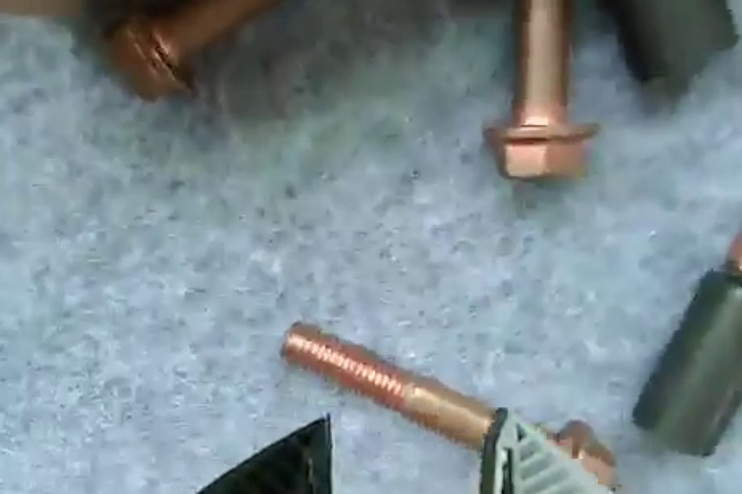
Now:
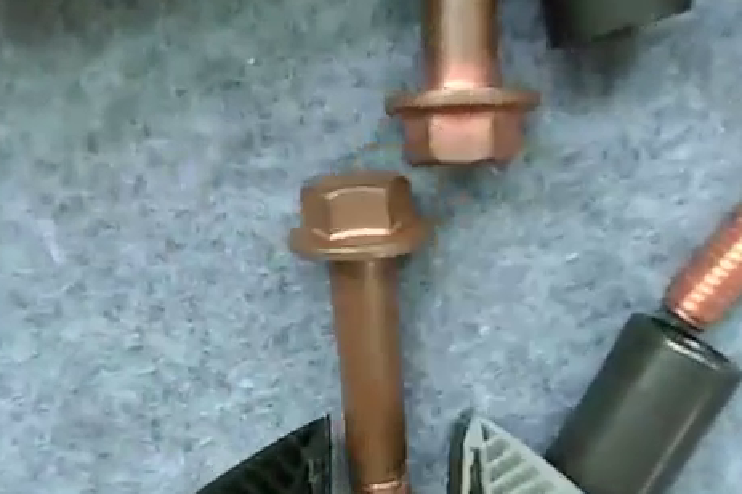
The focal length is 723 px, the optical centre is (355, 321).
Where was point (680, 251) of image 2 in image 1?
[738, 219]
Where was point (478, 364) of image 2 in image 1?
[588, 325]
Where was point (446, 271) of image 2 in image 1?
[560, 257]
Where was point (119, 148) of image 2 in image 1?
[312, 192]
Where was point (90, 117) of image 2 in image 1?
[289, 173]
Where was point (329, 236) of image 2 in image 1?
moved
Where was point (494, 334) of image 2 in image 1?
[599, 300]
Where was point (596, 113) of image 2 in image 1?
[666, 124]
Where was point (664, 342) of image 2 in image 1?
[729, 291]
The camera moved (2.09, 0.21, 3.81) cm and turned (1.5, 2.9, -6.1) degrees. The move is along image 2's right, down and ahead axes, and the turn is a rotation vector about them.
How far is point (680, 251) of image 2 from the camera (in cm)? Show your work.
Match in image 1: (738, 219)
Lens distortion: small
Corrected for the turn = (738, 219) rotated by (-1.5, -2.9, 6.1) degrees = (699, 279)
Parallax in y = 279 - 251 = 28 px
Pixels from centre = 279 - 321 = -42 px
Depth = (focal length * move down - pixels from centre * move ahead) / parallax = (723 * 0.21 - (-42) * 3.81) / 28 = (151.83 - (-160.02)) / 28 = 311.85 / 28 = 11.1 cm
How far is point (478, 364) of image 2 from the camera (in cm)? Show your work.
Match in image 1: (588, 325)
Lens distortion: small
Corrected for the turn = (588, 325) rotated by (-1.5, -2.9, 6.1) degrees = (546, 366)
Parallax in x = 546 - 478 = 68 px
Pixels from centre = 546 - 355 = 191 px
Depth = (focal length * move right - pixels from centre * move ahead) / parallax = (723 * 2.09 - 191 * 3.81) / 68 = (1511.07 - 727.71) / 68 = 783.36 / 68 = 11.5 cm
